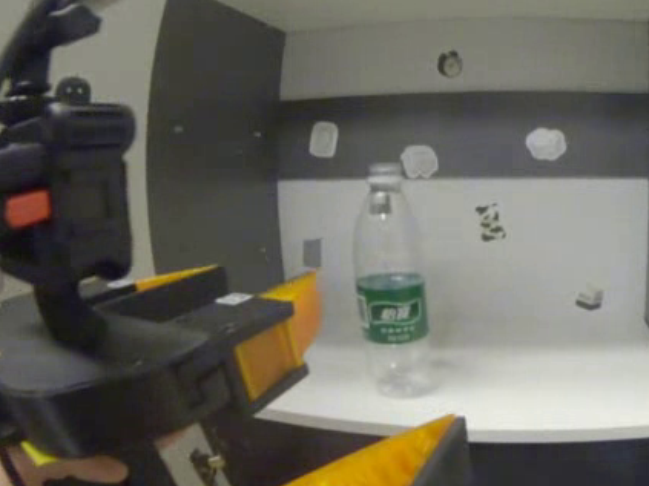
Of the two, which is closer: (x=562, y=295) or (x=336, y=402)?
(x=336, y=402)

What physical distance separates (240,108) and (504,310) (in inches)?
15.99

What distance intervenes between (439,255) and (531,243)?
0.109 m

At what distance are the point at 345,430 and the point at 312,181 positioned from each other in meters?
0.342

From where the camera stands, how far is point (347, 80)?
580 millimetres

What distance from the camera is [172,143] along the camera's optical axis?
17.58 inches

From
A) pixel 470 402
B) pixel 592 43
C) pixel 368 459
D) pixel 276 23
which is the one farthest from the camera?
pixel 276 23

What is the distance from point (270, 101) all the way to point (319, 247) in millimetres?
212

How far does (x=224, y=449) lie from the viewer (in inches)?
19.36

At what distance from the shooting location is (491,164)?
20.56 inches

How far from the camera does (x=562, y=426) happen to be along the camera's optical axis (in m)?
0.310

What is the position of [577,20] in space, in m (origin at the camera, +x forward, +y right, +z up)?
(0.463, 0.268, 0.302)

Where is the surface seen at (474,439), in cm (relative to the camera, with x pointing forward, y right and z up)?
(33.8, 9.9, -17.1)

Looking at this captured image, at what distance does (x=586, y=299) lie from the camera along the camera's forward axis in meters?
0.500

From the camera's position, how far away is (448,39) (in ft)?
1.728

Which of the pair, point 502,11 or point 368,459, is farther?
point 502,11

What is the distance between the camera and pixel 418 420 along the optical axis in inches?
14.19

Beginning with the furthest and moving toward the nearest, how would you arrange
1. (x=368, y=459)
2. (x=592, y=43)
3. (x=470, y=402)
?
1. (x=592, y=43)
2. (x=470, y=402)
3. (x=368, y=459)

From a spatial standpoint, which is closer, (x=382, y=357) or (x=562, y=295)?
(x=382, y=357)

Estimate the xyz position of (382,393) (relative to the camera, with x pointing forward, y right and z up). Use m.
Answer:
(0.415, 0.041, -0.147)

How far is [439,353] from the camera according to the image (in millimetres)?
487

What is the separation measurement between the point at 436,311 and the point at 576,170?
0.251 metres

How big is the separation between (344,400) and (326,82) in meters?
0.413
